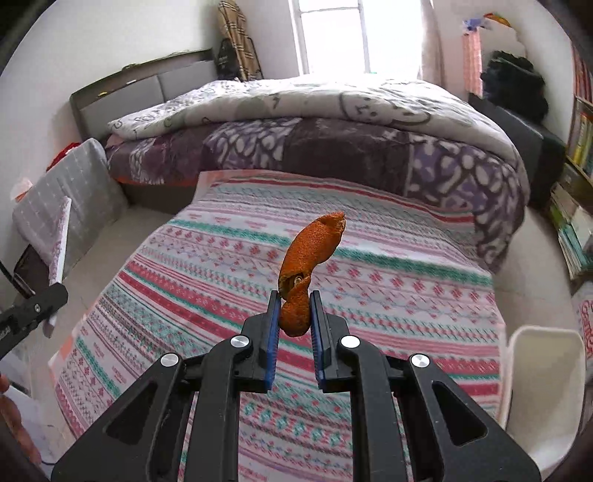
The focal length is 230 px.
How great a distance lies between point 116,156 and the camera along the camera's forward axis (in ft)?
2.797

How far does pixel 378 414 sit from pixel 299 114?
58.8cm

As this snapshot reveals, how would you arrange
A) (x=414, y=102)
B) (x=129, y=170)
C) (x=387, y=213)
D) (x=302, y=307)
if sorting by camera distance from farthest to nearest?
(x=129, y=170)
(x=414, y=102)
(x=387, y=213)
(x=302, y=307)

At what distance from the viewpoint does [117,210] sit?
3.358ft

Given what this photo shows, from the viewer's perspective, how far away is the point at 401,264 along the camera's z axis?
0.271 m

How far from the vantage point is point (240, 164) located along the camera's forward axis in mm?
534

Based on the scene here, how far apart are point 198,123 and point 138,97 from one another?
118.8 cm

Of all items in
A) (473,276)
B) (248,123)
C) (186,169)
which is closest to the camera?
(473,276)

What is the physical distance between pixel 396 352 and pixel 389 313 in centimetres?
4.8

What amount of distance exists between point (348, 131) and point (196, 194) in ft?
1.347

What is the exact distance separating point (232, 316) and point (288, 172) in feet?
1.091

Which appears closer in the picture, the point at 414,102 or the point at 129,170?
the point at 414,102

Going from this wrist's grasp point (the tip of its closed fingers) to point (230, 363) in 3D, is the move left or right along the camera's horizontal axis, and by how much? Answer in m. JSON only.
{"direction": "left", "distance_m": 0.022}

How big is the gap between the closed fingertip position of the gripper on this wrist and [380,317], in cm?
15.0

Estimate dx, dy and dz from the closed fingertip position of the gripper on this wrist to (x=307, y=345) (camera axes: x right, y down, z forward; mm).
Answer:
(10, 73, 98)

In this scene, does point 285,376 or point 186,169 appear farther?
point 186,169

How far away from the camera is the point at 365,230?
12.98 inches

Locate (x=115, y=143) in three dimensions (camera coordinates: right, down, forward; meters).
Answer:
(-1.102, -0.601, 0.963)

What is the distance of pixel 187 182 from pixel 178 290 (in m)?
0.460

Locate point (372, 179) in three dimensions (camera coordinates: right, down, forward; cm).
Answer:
(14.6, -12.0, 41.2)

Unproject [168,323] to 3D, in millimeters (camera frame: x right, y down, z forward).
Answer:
(-173, 110, 259)

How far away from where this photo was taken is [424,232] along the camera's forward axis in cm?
31.9

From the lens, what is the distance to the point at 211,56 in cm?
163.6

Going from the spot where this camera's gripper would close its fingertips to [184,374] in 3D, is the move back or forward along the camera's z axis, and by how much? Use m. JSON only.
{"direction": "back", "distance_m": 0.071}

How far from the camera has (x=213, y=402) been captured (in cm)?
4.5

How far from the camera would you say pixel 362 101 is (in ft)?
1.407

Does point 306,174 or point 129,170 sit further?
point 129,170
